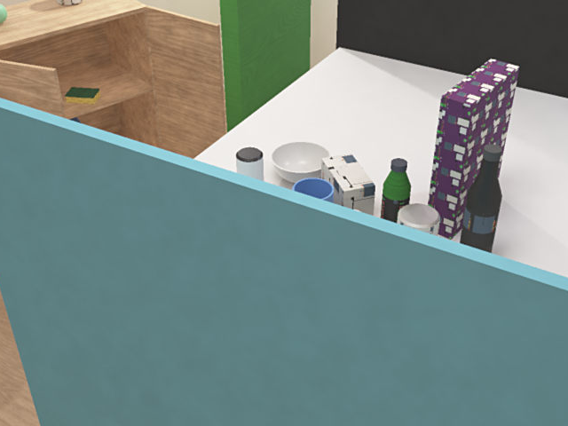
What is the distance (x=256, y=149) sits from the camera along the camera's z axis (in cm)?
147.0

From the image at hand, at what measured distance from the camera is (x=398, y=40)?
210.0 cm

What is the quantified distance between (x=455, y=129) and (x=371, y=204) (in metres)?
0.250

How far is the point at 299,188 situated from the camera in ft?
4.891

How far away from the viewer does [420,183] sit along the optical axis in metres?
1.614

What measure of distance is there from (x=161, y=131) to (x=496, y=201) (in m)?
1.685

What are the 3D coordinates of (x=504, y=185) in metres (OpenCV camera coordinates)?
(0.471, -0.060, 1.606)

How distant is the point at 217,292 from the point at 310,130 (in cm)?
86.6

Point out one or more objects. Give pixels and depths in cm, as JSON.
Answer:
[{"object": "bottle", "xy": [483, 203], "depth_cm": 130.9}, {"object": "box", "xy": [349, 183], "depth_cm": 147.7}]

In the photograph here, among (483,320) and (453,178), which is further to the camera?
(453,178)

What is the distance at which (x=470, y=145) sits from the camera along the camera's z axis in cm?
134.9

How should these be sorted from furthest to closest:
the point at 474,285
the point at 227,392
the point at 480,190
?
the point at 480,190
the point at 227,392
the point at 474,285

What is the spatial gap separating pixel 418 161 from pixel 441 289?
35.88 inches

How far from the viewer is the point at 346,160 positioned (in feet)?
5.079

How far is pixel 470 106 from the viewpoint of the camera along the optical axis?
4.217 feet

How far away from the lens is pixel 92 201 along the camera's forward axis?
104.5 cm

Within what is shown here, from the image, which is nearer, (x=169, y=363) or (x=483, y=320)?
(x=483, y=320)

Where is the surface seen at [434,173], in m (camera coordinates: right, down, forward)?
(0.280, -0.073, 1.400)
